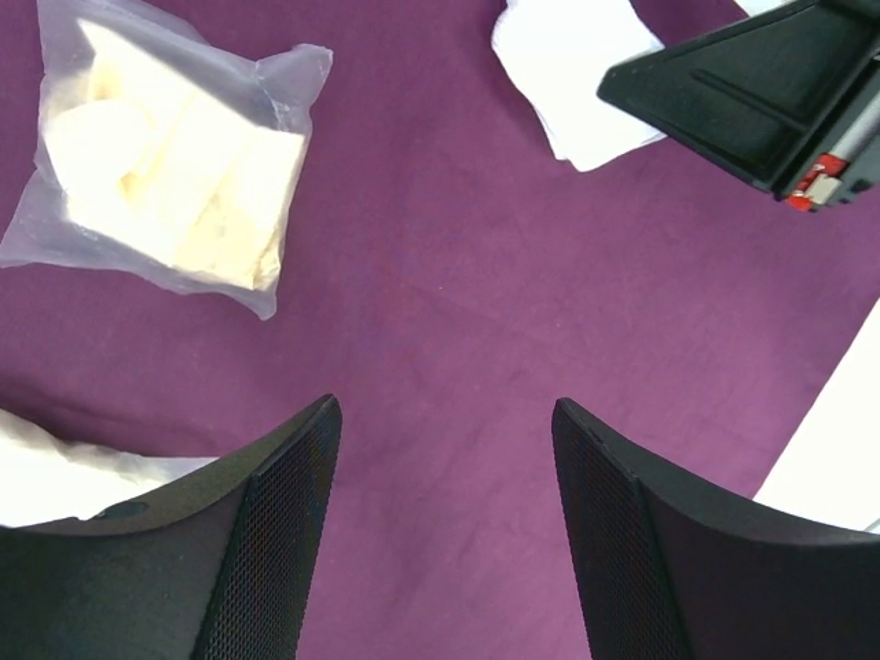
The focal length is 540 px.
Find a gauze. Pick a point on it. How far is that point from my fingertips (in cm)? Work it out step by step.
Where the fingertips would meet: at (445, 408), depth ≈ 14.9 cm
Gauze: at (571, 69), depth ≈ 23.0 cm
Ahead = object depth − fingertip depth = 23.0 − 14.9 = 8.1 cm
Right of the fingertips ≈ 5.4 cm
Down from the fingertips ≈ -13.5 cm
Total distance = √(ahead² + right² + down²) = √(8.1² + 5.4² + (-13.5)²) = 16.6 cm
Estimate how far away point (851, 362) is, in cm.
37.2
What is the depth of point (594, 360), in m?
0.30
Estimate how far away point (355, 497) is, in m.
0.28
